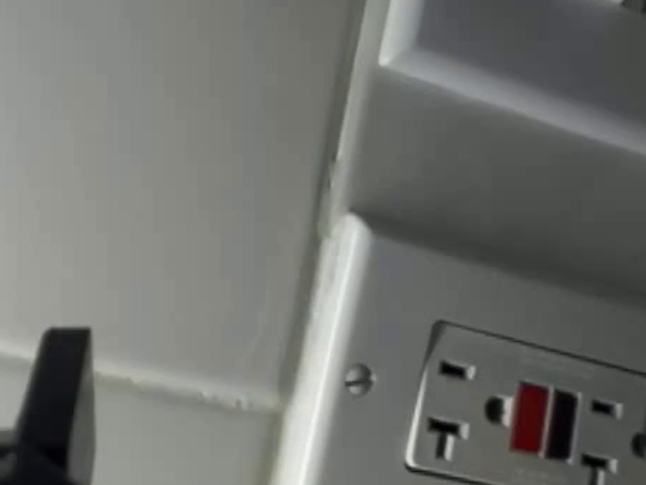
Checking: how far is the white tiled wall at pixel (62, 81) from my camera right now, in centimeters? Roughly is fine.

roughly 20 centimeters

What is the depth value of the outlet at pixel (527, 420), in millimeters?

roughly 245 millimeters

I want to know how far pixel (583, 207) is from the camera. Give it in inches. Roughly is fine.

roughly 10 inches

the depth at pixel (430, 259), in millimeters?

roughly 235 millimeters

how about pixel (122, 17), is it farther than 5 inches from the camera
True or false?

true

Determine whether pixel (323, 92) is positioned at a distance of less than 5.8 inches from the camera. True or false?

false

